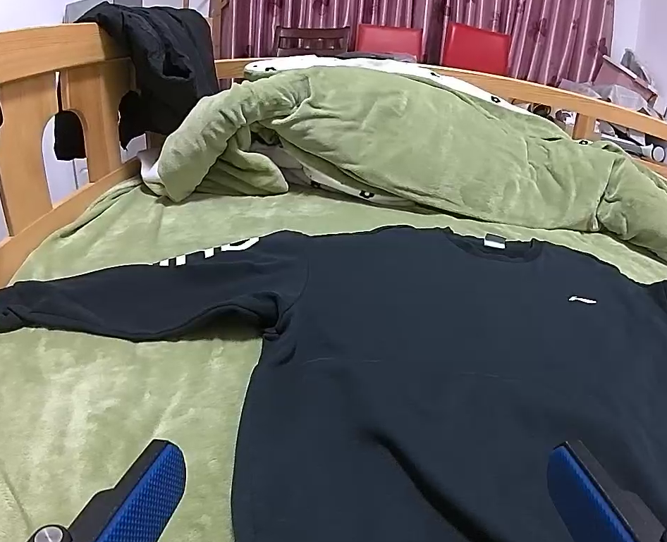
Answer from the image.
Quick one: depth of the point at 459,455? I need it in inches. 12.1in
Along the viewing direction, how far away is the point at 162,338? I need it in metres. 0.450m
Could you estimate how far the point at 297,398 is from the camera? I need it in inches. 14.2in
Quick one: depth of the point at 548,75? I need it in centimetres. 219.5cm
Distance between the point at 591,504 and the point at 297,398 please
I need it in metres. 0.306m
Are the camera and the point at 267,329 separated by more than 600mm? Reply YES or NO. NO
